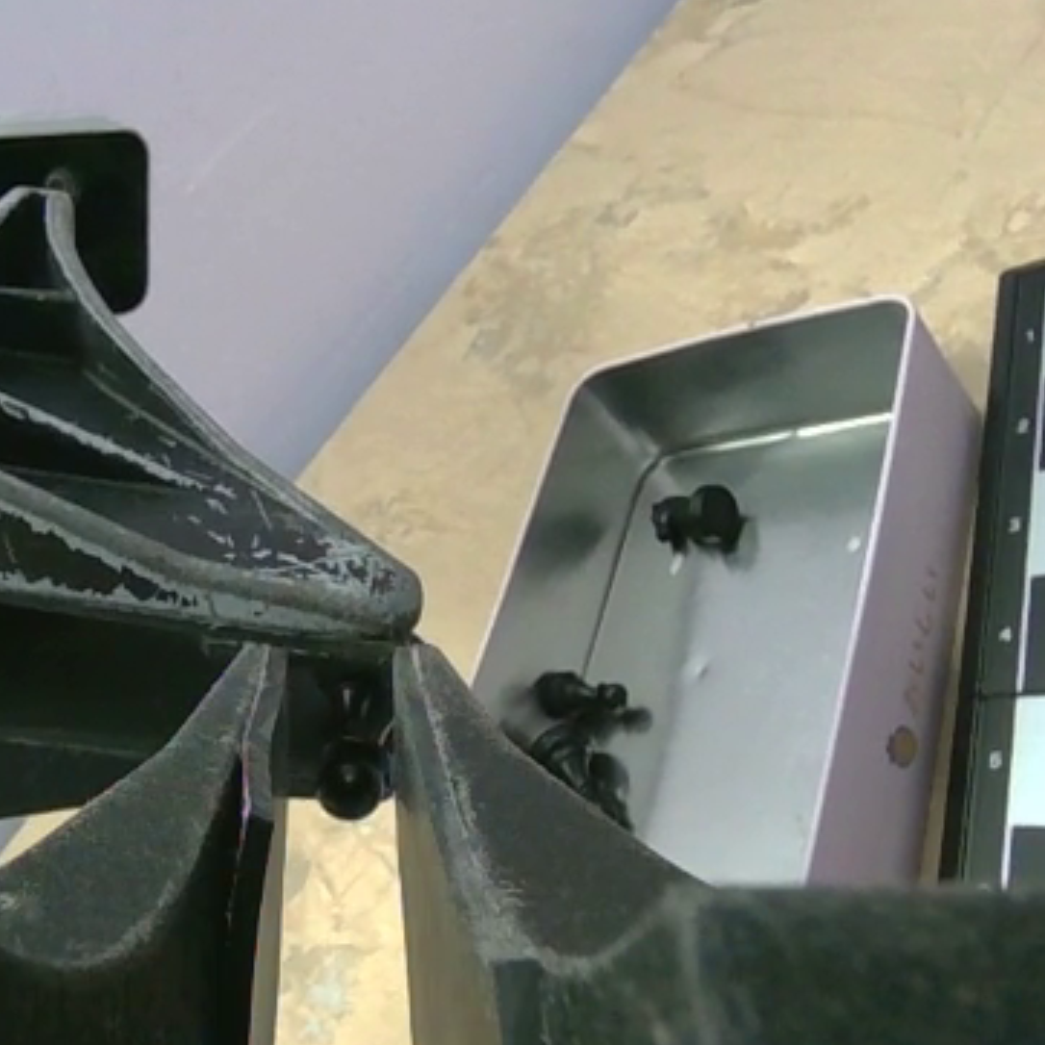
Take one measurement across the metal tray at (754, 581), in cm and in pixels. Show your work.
True size: about 12.9 cm
Opposite edges: (515, 546), (957, 612)
Apparent size = sqrt((957 - 515)^2 + (612 - 546)^2) = 447 px
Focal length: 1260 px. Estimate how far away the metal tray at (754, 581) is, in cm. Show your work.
Distance from the camera = focal length * true size / apparent size = 1260 * 12.9 / 447 = 36.4 cm
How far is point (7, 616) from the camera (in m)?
0.174
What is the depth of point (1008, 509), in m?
0.314
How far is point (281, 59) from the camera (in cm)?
57.5
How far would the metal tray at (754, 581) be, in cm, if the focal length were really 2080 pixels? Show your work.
Distance from the camera = focal length * true size / apparent size = 2080 * 12.9 / 447 = 60.0 cm
